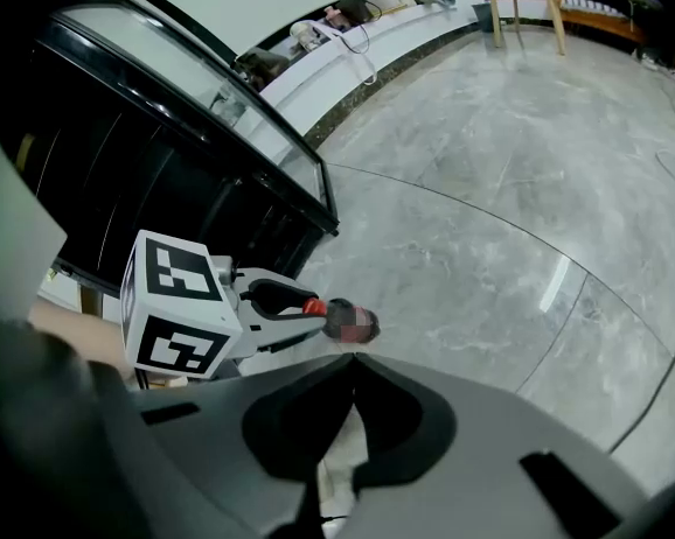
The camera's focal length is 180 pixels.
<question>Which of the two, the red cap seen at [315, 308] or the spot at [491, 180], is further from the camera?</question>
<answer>the spot at [491, 180]</answer>
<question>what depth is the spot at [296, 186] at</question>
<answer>34.9 cm</answer>
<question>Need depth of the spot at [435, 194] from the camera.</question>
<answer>34.6 cm</answer>
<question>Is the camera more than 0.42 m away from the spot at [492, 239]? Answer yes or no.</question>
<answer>no</answer>
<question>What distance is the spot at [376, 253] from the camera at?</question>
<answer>39.1 cm</answer>
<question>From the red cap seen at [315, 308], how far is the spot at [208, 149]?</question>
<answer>34.0 cm</answer>
